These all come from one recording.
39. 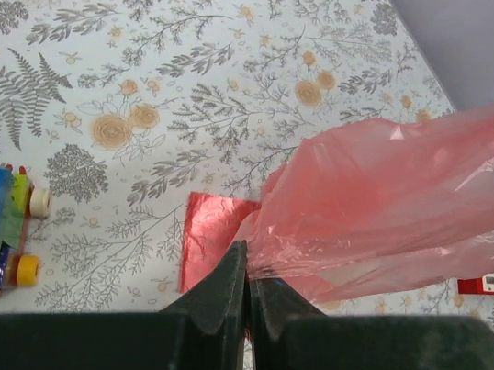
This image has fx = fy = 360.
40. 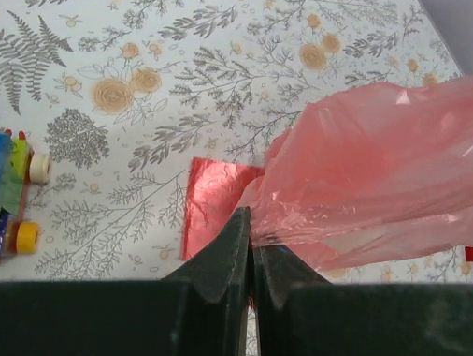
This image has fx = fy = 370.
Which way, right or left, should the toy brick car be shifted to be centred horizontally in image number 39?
right
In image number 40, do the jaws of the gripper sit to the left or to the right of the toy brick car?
right
